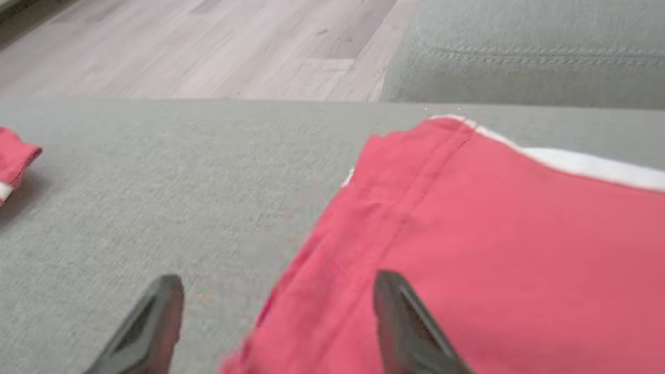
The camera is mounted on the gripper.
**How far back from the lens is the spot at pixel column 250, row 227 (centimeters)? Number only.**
22.5

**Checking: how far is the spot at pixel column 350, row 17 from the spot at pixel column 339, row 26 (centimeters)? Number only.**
5.4

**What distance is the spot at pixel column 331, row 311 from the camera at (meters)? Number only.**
0.126

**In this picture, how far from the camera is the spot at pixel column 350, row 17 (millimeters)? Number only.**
1370

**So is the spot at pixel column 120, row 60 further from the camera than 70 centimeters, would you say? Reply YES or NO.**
YES

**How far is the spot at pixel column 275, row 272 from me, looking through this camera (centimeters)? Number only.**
19.9

